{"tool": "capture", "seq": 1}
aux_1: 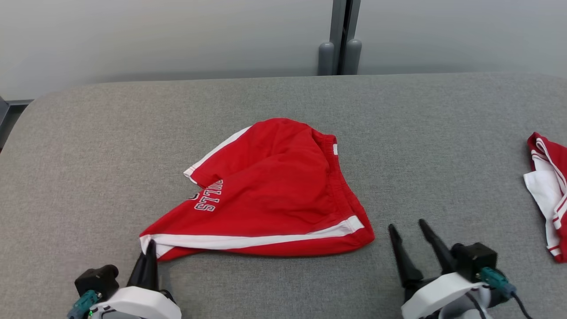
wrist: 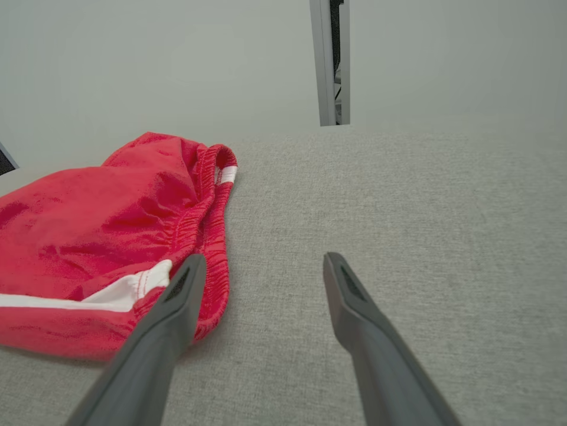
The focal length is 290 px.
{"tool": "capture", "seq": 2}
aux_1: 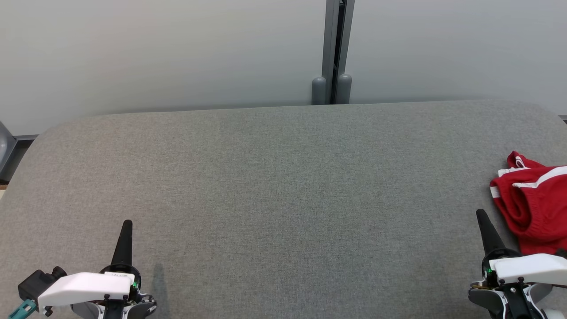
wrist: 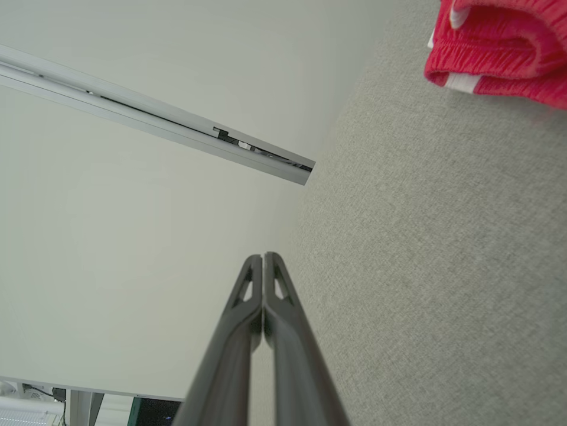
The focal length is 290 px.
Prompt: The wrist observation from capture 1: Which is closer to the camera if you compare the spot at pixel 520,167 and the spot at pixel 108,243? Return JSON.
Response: {"answer": "spot at pixel 108,243"}

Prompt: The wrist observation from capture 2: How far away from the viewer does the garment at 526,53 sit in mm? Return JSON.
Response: {"answer_mm": 139}

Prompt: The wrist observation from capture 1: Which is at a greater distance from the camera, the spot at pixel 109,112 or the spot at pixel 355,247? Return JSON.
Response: {"answer": "spot at pixel 109,112"}

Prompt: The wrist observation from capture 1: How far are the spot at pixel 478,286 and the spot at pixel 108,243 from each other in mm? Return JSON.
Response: {"answer_mm": 221}

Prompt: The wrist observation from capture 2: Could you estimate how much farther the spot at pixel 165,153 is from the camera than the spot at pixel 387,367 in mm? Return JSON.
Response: {"answer_mm": 477}

